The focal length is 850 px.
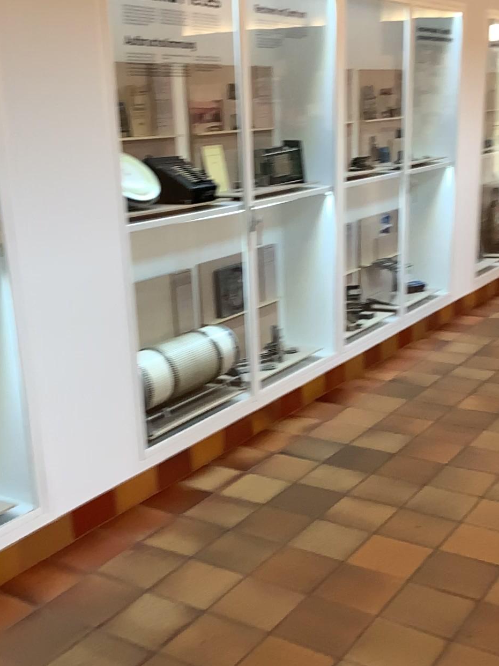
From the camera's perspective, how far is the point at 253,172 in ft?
14.9

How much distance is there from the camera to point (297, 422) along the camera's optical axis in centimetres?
441

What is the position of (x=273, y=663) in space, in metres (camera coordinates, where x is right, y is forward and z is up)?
(0.07, 2.50, -0.98)

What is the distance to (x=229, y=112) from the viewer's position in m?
4.43

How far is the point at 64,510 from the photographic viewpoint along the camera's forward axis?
327 centimetres

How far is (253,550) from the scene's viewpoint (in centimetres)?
317

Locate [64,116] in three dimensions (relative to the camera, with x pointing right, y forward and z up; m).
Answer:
(-0.65, 3.07, 0.76)

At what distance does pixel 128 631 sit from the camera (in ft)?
8.84

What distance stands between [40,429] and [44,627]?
28.3 inches

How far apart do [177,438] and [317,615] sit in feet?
4.36

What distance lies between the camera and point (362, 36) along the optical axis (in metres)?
4.88

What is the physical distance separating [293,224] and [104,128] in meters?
1.89

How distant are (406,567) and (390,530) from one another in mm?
277

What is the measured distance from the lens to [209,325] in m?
4.41

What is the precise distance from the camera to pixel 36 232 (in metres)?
3.02

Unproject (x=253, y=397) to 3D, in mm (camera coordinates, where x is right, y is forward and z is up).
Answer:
(21, 4390, -334)

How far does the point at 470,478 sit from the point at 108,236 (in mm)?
1833
